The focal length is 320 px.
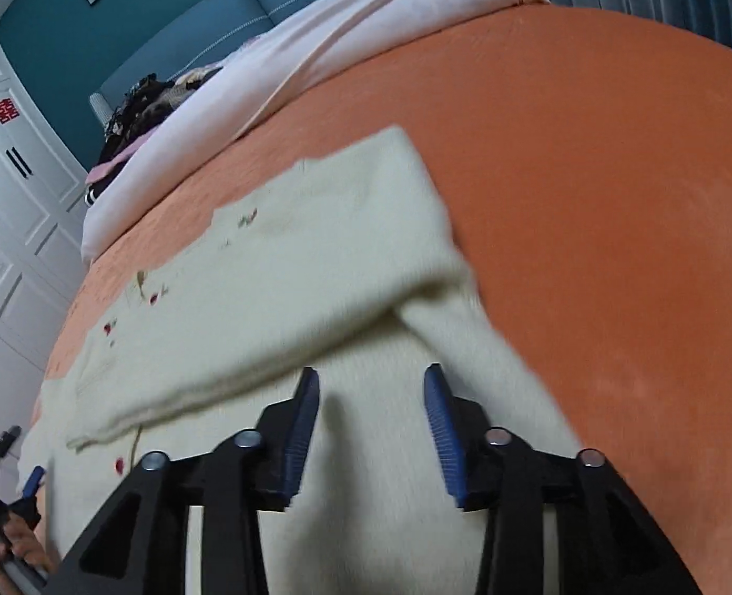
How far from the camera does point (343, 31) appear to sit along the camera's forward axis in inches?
21.70

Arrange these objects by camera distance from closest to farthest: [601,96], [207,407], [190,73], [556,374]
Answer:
1. [556,374]
2. [207,407]
3. [601,96]
4. [190,73]

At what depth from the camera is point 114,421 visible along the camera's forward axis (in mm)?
174

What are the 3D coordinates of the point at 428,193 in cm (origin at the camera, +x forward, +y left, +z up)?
(16.3, -3.3, 5.4)

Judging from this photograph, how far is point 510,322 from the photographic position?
11.8 centimetres

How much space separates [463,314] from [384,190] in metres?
0.090

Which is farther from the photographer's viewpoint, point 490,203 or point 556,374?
point 490,203

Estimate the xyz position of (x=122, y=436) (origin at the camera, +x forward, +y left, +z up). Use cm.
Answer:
(17.3, 17.8, -10.1)

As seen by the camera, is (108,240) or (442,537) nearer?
(442,537)

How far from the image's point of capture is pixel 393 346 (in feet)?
0.438

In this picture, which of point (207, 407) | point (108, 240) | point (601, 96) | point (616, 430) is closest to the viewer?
point (616, 430)

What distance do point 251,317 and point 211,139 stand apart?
1.959ft

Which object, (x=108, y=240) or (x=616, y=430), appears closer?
(x=616, y=430)

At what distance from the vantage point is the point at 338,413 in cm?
12.5

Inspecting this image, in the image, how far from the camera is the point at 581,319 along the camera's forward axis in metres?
0.103

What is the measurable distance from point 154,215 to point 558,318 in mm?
706

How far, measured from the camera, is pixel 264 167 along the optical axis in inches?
14.67

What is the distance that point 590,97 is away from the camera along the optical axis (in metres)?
0.187

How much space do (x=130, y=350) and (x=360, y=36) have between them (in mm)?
737

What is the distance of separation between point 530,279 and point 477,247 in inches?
1.26

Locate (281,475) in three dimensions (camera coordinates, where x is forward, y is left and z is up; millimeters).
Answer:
(68, 20, -42)

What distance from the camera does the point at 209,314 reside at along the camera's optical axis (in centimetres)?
18.4

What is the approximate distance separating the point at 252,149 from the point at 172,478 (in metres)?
0.520
